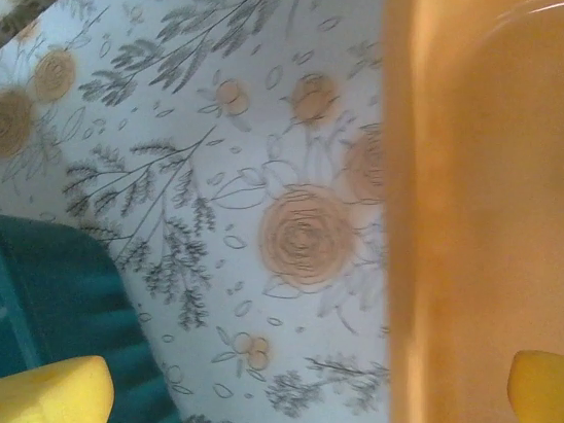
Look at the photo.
To drag the teal tray at pixel [45, 304] across to the orange-yellow tray at pixel [488, 232], does it go up or down in the image? up
To place the teal tray at pixel [45, 304] at the orange-yellow tray at pixel [488, 232], which direction across the image would it travel, left or right? right
